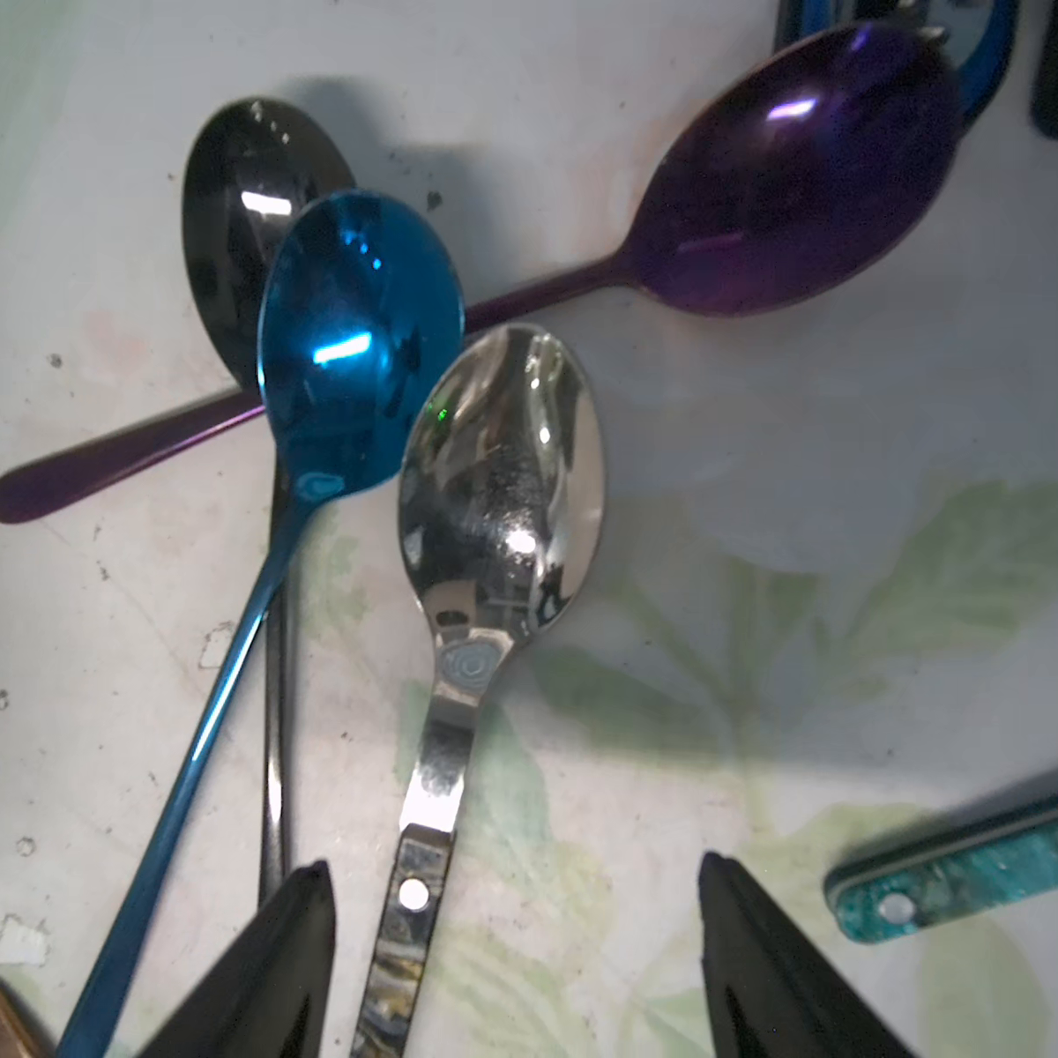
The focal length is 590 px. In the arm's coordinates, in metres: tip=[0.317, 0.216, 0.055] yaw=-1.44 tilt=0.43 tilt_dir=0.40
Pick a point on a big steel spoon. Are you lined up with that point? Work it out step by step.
Big steel spoon: pixel (501, 487)
Going straight down, the gripper lands at: (518, 771)
Error right in the image ≈ -0.001 m
Error up in the image ≈ 0.059 m
Image right, in the arm's axes = (cos(yaw), sin(yaw)) = (cos(-1.44), sin(-1.44)) = (0.130, -0.991)
Image up, in the arm's axes = (-sin(yaw), cos(yaw)) = (0.991, 0.130)
Move = error right × image right + error up × image up = -0.001 × (0.130, -0.991) + 0.059 × (0.991, 0.130) = (0.058, 0.009) m
New position = tip + move = (0.317, 0.216) + (0.058, 0.009) = (0.375, 0.225) m
Length of the move = √(0.058² + 0.009²) = 0.059 m
Lined up (within 0.02 m)? 0.059 ≥ 0.02, so no
